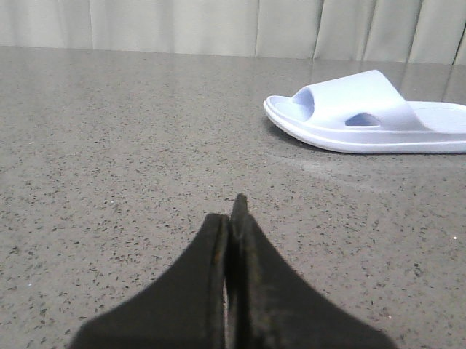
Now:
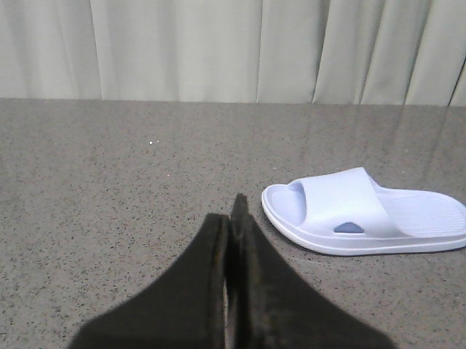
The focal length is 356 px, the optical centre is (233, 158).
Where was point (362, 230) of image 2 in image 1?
[378, 122]
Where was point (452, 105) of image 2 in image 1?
[457, 64]
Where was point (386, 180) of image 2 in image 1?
hidden
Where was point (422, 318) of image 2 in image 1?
[452, 198]
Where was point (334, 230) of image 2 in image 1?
[345, 122]
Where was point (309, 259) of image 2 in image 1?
[318, 155]
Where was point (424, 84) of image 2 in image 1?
[428, 40]
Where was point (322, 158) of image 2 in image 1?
hidden
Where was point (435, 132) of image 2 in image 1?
[443, 79]
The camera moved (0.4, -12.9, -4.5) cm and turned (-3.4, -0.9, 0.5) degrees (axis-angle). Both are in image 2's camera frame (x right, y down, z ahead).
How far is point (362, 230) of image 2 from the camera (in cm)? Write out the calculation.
Same point in image 1: (378, 122)
Lens distortion: small
Corrected for the turn = (378, 122) rotated by (3.4, 0.9, -0.5) degrees = (385, 99)
Disparity in y = 99 - 230 = -131 px
Pixels from centre = 99 - 158 = -59 px
Depth = (focal length · move down - pixels from centre · move ahead) / disparity = (356 · (-12.9) - (-59) · (-4.5)) / (-131) = (-4592.4 - 265.5) / (-131) = -4857.9 / (-131) = 37.1 cm
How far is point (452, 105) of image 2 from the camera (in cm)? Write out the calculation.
Same point in image 1: (457, 64)
Lens distortion: small
Corrected for the turn = (457, 64) rotated by (3.4, 0.9, -0.5) degrees = (468, 38)
Disparity in y = 38 - 105 = -67 px
Pixels from centre = 38 - 158 = -120 px
Depth = (focal length · move down - pixels from centre · move ahead) / disparity = (356 · (-12.9) - (-120) · (-4.5)) / (-67) = (-4592.4 - 540) / (-67) = -5132.4 / (-67) = 76.6 cm
